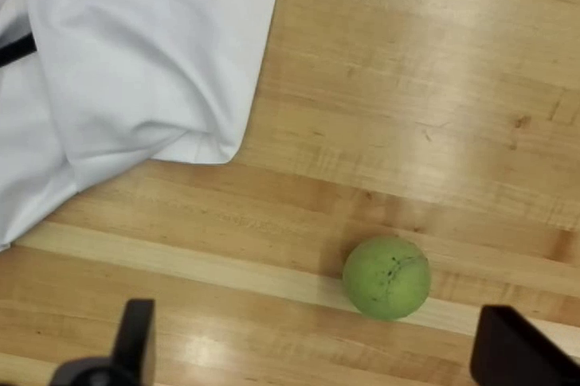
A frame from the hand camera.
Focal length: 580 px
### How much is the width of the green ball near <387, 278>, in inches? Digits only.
2.5

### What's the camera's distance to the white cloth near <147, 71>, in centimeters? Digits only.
40.8

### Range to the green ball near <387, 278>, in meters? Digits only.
0.426

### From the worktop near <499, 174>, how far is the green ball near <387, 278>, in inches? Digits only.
5.1

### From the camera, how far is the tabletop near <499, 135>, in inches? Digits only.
17.6

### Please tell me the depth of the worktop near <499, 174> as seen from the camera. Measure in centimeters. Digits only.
45.6

